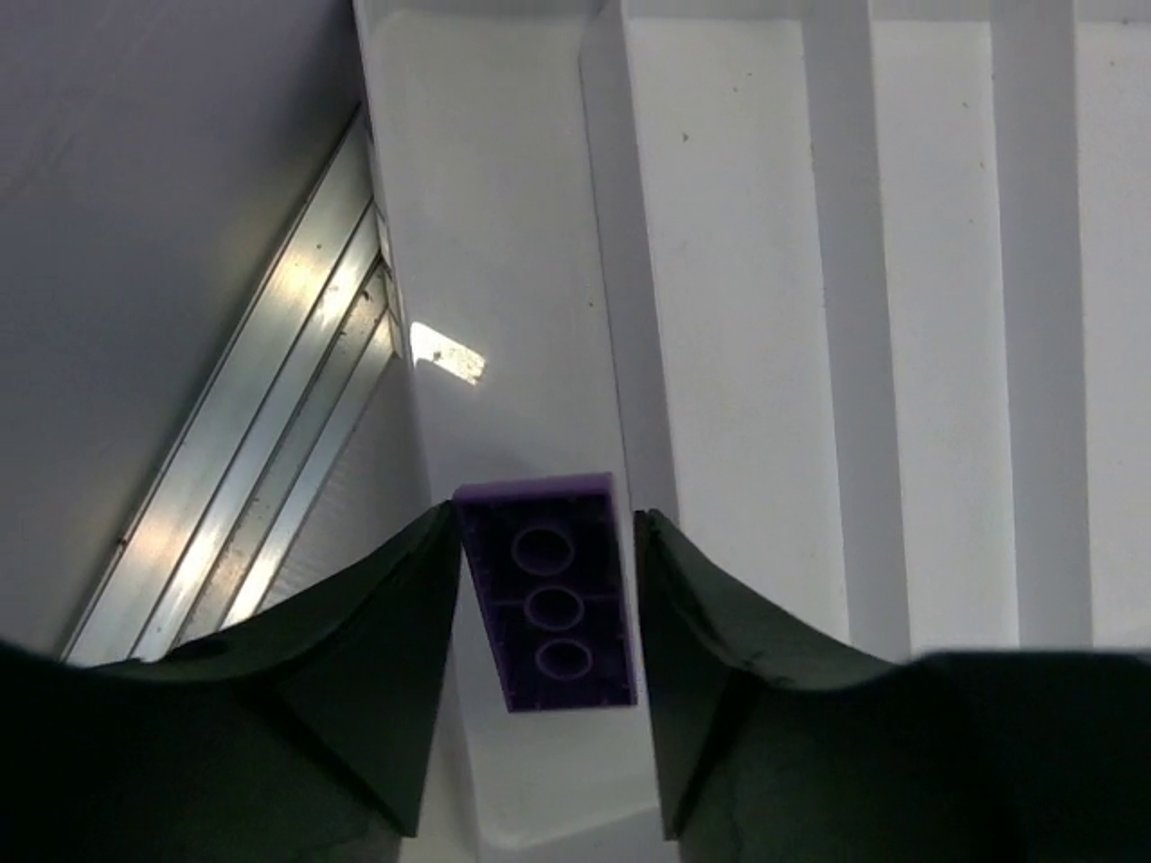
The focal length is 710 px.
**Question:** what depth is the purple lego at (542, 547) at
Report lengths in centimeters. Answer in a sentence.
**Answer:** The camera sees the purple lego at (542, 547) at a depth of 14.9 centimeters.

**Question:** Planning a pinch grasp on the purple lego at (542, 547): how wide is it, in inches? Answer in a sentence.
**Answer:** Width-wise, the purple lego at (542, 547) comes in at 1.2 inches.

